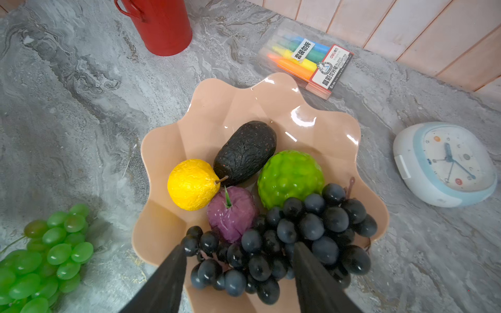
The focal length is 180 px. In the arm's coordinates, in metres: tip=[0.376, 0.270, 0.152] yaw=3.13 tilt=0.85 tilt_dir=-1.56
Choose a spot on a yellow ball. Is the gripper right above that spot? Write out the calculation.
Yellow ball: pixel (192, 186)
Spot straight below the gripper: (238, 243)
Error right in the image ≈ -0.045 m
Error up in the image ≈ 0.047 m
Image right, in the arm's axes = (cos(yaw), sin(yaw)) = (cos(3.13), sin(3.13)) = (-1.000, 0.012)
Image up, in the arm's axes = (-sin(yaw), cos(yaw)) = (-0.012, -1.000)
Move = error right × image right + error up × image up = -0.045 × (-1.000, 0.012) + 0.047 × (-0.012, -1.000) = (0.044, -0.048) m
Target = tip + move = (0.376, 0.270) + (0.044, -0.048) = (0.420, 0.222) m
Length of the move = √(0.044² + (-0.048)²) = 0.065 m
Lined up (within 0.02 m)? 0.065 ≥ 0.02, so no
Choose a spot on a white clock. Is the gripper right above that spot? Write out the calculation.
White clock: pixel (444, 163)
Spot straight below the gripper: (238, 243)
Error right in the image ≈ 0.257 m
Error up in the image ≈ 0.081 m
Image right, in the arm's axes = (cos(yaw), sin(yaw)) = (cos(3.13), sin(3.13)) = (-1.000, 0.012)
Image up, in the arm's axes = (-sin(yaw), cos(yaw)) = (-0.012, -1.000)
Move = error right × image right + error up × image up = 0.257 × (-1.000, 0.012) + 0.081 × (-0.012, -1.000) = (-0.258, -0.078) m
Target = tip + move = (0.376, 0.270) + (-0.258, -0.078) = (0.118, 0.192) m
Length of the move = √((-0.258)² + (-0.078)²) = 0.270 m
Lined up (within 0.02 m)? 0.270 ≥ 0.02, so no
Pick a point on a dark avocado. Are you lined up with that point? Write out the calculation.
Dark avocado: pixel (242, 157)
Spot straight below the gripper: (238, 243)
Error right in the image ≈ 0.005 m
Error up in the image ≈ 0.081 m
Image right, in the arm's axes = (cos(yaw), sin(yaw)) = (cos(3.13), sin(3.13)) = (-1.000, 0.012)
Image up, in the arm's axes = (-sin(yaw), cos(yaw)) = (-0.012, -1.000)
Move = error right × image right + error up × image up = 0.005 × (-1.000, 0.012) + 0.081 × (-0.012, -1.000) = (-0.006, -0.081) m
Target = tip + move = (0.376, 0.270) + (-0.006, -0.081) = (0.370, 0.189) m
Length of the move = √((-0.006)² + (-0.081)²) = 0.081 m
Lined up (within 0.02 m)? 0.081 ≥ 0.02, so no
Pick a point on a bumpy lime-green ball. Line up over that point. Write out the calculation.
Bumpy lime-green ball: pixel (291, 176)
Spot straight below the gripper: (238, 243)
Error right in the image ≈ 0.051 m
Error up in the image ≈ 0.054 m
Image right, in the arm's axes = (cos(yaw), sin(yaw)) = (cos(3.13), sin(3.13)) = (-1.000, 0.012)
Image up, in the arm's axes = (-sin(yaw), cos(yaw)) = (-0.012, -1.000)
Move = error right × image right + error up × image up = 0.051 × (-1.000, 0.012) + 0.054 × (-0.012, -1.000) = (-0.052, -0.053) m
Target = tip + move = (0.376, 0.270) + (-0.052, -0.053) = (0.324, 0.217) m
Length of the move = √((-0.052)² + (-0.053)²) = 0.074 m
Lined up before moving (within 0.02 m)? 0.074 ≥ 0.02, so no
